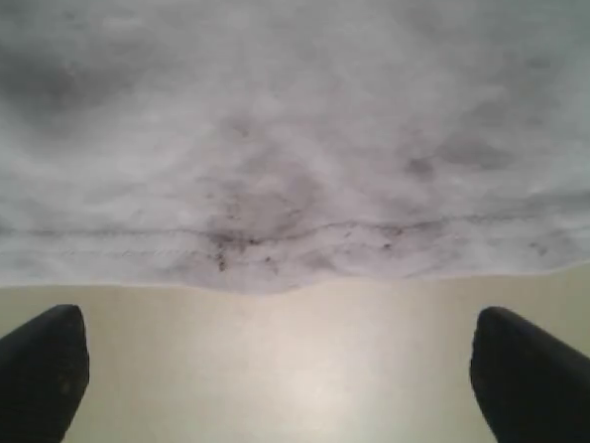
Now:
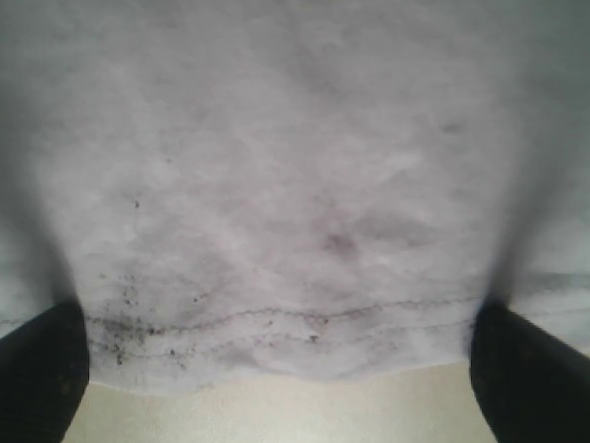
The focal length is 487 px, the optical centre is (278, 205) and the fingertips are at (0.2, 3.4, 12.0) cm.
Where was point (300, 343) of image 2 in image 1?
[374, 251]
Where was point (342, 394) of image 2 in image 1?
[405, 292]
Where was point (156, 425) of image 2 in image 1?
[247, 317]
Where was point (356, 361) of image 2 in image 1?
[422, 265]
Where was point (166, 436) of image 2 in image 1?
[251, 325]
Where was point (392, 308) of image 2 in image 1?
[458, 222]
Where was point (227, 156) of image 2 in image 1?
[326, 92]
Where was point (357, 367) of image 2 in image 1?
[422, 270]
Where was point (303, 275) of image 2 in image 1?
[384, 194]
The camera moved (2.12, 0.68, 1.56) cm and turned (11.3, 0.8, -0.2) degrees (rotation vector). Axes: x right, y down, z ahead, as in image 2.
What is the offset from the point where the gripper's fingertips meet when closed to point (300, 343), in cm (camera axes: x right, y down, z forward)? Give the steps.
Same point in image 1: (374, 251)
Lens distortion: small
Corrected for the turn = (374, 251) rotated by (-11.3, -0.8, 0.2) degrees = (370, 351)
Shift in x = 370 - 300 = 70 px
Pixels from centre = 370 - 278 = 92 px
Depth = (focal length * move right - pixels from centre * move ahead) / shift = (487 * 2.12 - 92 * 1.56) / 70 = (1032.44 - 143.52) / 70 = 888.92 / 70 = 12.7 cm
Right of the camera = (x - centre x) * depth / focal length = (300 - 278) * 12.7 / 487 = 0.6 cm
Down from the camera = (y - centre y) * depth / focal length = (343 - 205) * 12.7 / 487 = 3.6 cm
From the fingertips = (right, down, depth) - fingertips = (0.6, 3.6, 12.7) - (0.2, 3.4, 12.0) = (0.4, 0.2, 0.7) cm
Between the fingers? maybe
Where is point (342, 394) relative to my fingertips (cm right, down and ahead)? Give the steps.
Same point in image 1: (405, 292)
Lens distortion: small
Corrected for the turn = (405, 292) rotated by (-11.3, -0.8, 0.2) degrees = (404, 396)
Shift in x = 404 - 342 = 62 px
Pixels from centre = 404 - 278 = 126 px
Depth = (focal length * move right - pixels from centre * move ahead) / shift = (487 * 2.12 - 126 * 1.56) / 62 = (1032.44 - 196.56) / 62 = 835.88 / 62 = 13.5 cm
Right of the camera = (x - centre x) * depth / focal length = (342 - 278) * 13.5 / 487 = 1.8 cm
Down from the camera = (y - centre y) * depth / focal length = (394 - 205) * 13.5 / 487 = 5.2 cm
From the fingertips = (right, down, depth) - fingertips = (1.8, 5.2, 13.5) - (0.2, 3.4, 12.0) = (1.6, 1.8, 1.5) cm
Between the fingers? no
